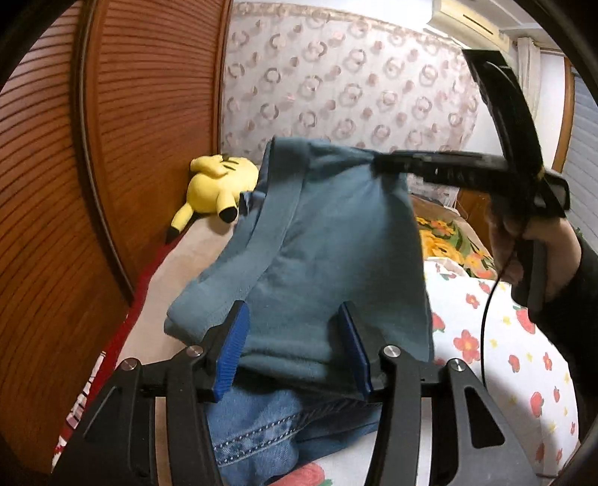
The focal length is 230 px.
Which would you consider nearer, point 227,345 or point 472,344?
point 227,345

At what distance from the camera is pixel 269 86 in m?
1.524

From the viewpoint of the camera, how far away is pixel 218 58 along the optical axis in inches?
27.80

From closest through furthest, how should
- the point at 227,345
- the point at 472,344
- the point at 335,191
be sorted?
the point at 227,345, the point at 335,191, the point at 472,344

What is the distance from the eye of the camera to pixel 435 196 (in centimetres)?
185.5

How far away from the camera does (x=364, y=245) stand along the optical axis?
151 millimetres

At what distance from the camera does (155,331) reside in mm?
392

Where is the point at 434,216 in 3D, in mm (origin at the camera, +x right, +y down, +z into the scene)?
(788, -162, 1182)

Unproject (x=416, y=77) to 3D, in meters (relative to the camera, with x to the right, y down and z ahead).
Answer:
(0.956, -1.349, 1.346)

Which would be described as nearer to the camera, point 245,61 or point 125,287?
point 125,287

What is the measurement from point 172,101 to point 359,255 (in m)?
0.740

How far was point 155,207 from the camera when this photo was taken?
1.995 feet

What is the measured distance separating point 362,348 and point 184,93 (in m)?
0.851

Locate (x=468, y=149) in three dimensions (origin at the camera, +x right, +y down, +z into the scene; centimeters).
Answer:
(156.4, -87.3, 159.1)

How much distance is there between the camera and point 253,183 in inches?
36.15

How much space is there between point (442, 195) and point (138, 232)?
224.9cm

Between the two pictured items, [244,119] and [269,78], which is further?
[244,119]

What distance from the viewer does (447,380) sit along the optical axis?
60 mm

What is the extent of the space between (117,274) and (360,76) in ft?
6.368

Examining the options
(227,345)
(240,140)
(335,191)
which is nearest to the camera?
(227,345)

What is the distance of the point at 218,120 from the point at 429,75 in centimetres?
169.6

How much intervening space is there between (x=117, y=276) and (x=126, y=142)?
350 mm

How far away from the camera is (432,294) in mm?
296
